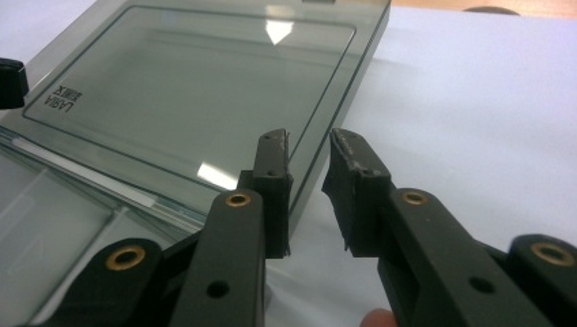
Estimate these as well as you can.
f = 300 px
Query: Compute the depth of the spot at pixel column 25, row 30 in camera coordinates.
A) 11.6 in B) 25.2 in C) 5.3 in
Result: A)
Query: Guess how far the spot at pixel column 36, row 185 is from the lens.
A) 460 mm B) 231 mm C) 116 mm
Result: C)
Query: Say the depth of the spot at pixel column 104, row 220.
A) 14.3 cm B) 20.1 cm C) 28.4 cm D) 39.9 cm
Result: A)
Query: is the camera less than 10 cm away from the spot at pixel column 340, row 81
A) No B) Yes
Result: A)
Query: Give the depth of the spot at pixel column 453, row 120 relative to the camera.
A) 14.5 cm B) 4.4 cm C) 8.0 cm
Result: A)
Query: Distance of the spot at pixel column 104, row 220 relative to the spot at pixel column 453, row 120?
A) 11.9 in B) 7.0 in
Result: B)
